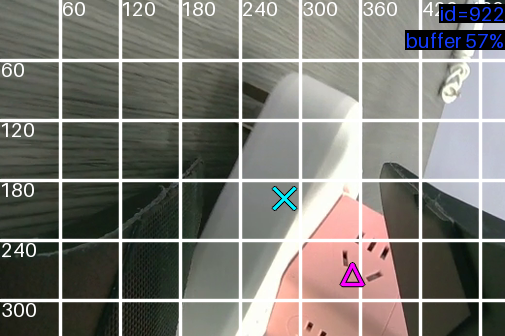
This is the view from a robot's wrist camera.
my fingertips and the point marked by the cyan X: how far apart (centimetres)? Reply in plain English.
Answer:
Distance from the claw tips to the point marked by the cyan X is estimated at 1.6 cm.
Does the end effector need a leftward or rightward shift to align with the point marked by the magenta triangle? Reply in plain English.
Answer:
To reach the point marked by the magenta triangle, the hand has to go right.
